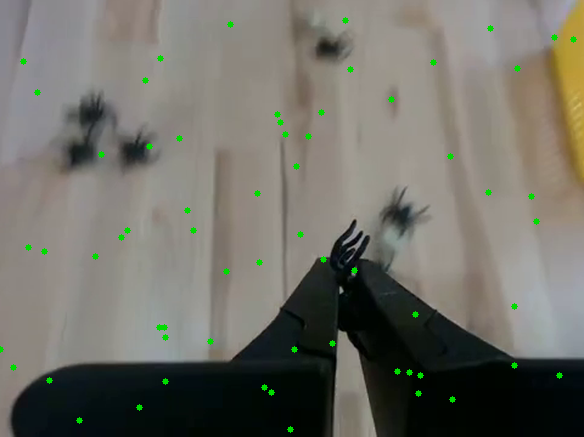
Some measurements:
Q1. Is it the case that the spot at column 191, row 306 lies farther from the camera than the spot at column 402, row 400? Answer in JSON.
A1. {"estimate": true}

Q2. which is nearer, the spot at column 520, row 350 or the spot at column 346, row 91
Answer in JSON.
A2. {"estimate": "spot at column 520, row 350"}

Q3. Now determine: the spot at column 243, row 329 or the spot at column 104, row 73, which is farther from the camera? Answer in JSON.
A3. {"estimate": "spot at column 104, row 73"}

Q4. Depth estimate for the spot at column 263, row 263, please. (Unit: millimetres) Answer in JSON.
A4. {"estimate_mm": 246}

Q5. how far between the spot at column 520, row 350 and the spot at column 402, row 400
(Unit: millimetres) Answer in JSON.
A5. {"estimate_mm": 220}

